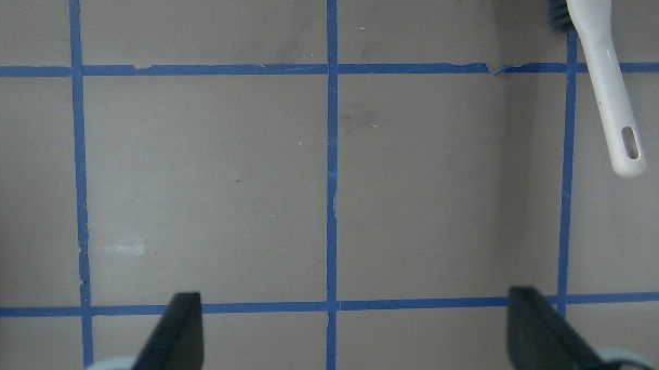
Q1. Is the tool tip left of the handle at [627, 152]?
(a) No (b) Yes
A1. b

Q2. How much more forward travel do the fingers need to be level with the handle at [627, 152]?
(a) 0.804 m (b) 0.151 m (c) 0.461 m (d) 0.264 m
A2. d

